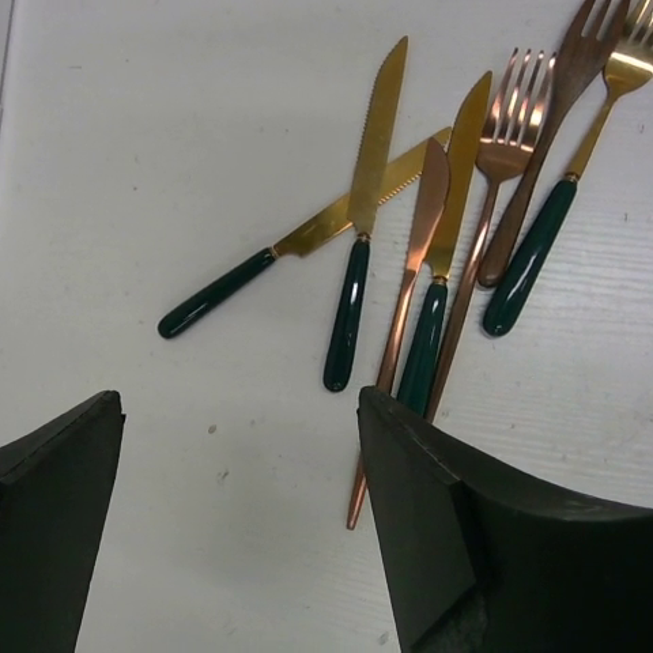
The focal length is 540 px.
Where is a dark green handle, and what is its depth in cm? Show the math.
Location: (514, 289)
Endpoints: (491, 335), (568, 180)
Size in the image = sqrt((568 - 491)^2 + (335 - 180)^2) = 173 px
Real size ≈ 8.5 cm
Depth = focal length * real size / size in the image = 540 * 8.5 / 173 = 26.5 cm
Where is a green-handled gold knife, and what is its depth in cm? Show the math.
Location: (378, 132)
Endpoints: (331, 391), (392, 49)
Size in the image = sqrt((392 - 331)^2 + (391 - 49)^2) = 347 px
Real size ≈ 19.1 cm
Depth = focal length * real size / size in the image = 540 * 19.1 / 347 = 29.7 cm
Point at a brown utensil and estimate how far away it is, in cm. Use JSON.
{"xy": [584, 55], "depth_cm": 26.6}
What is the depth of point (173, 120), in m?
0.33
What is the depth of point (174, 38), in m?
0.33
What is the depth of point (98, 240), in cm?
33.9
